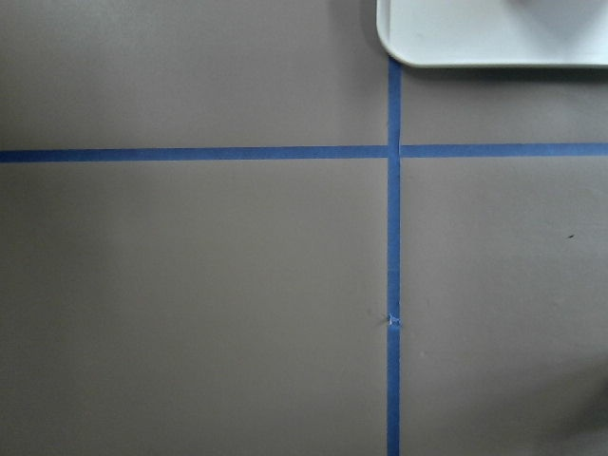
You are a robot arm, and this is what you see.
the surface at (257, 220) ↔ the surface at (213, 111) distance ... 94 mm
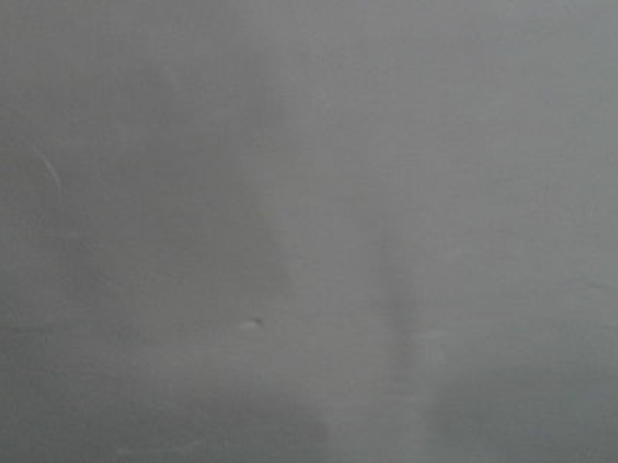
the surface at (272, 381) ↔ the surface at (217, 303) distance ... 38 mm
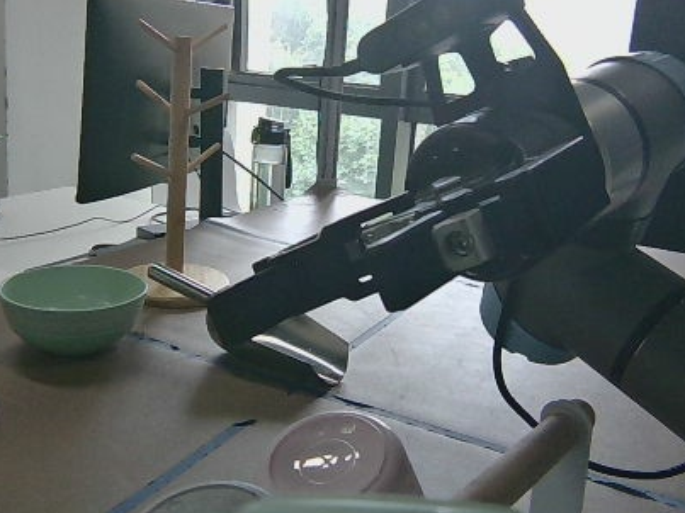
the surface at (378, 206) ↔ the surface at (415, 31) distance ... 89 mm
